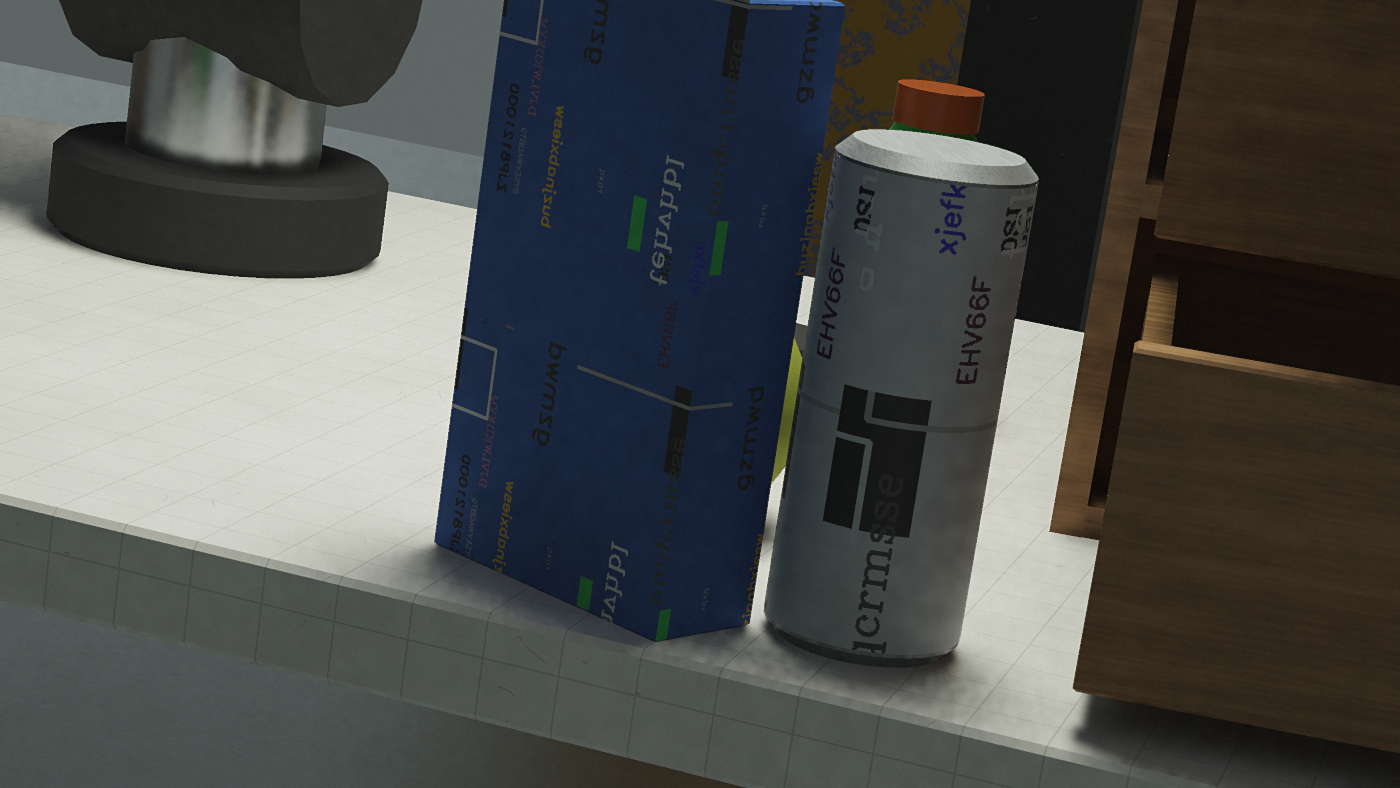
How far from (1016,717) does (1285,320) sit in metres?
0.248

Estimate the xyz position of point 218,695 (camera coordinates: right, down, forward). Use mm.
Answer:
(-437, 273, 2804)

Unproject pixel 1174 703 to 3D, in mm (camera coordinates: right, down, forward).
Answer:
(118, 77, 769)

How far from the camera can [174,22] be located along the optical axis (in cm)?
114.9

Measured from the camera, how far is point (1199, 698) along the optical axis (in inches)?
30.22

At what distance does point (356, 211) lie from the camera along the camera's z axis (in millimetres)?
1172

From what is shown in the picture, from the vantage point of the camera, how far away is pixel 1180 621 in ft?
2.508

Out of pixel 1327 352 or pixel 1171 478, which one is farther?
pixel 1327 352

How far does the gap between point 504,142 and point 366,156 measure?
191.88 inches

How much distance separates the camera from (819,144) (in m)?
0.793

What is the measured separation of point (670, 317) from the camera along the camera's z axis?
2.580 ft

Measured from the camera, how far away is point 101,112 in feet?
18.704

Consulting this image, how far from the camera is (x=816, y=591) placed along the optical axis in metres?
0.802

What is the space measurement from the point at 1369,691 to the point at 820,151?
19.3cm

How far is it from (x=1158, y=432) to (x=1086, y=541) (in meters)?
0.206

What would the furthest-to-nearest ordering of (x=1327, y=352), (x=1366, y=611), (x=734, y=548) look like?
(x=1327, y=352), (x=734, y=548), (x=1366, y=611)

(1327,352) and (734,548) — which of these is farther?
(1327,352)
